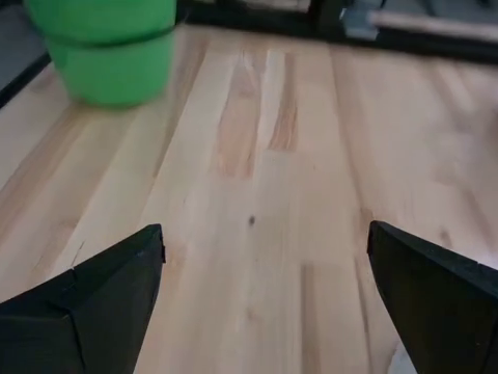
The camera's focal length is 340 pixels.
forward reach from fingertips to the green bucket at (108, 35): 22 cm.
tool-frame planar end effector move to the green bucket: 13 cm left; 7 cm up.
